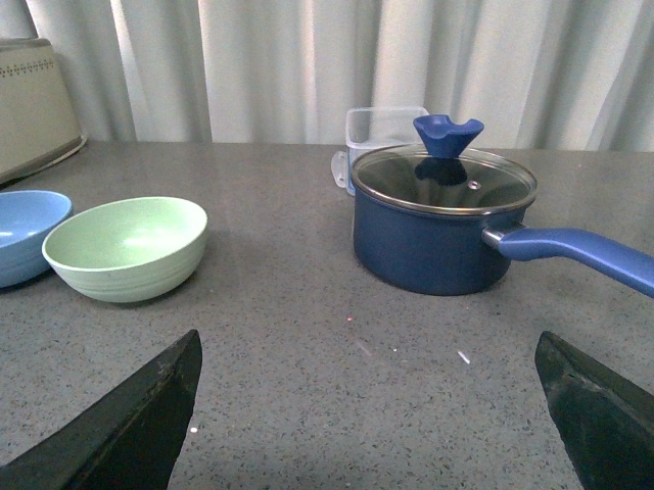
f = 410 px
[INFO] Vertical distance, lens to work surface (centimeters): 22.6
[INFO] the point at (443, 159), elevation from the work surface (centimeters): 10.5
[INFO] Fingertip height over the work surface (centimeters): 15.5
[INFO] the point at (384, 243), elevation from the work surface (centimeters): 4.3
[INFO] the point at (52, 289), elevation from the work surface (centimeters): 0.0
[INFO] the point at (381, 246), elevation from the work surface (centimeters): 4.0
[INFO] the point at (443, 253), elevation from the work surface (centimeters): 4.7
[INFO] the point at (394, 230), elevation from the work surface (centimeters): 6.0
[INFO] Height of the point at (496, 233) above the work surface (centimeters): 7.1
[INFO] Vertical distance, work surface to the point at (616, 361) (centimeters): 0.0
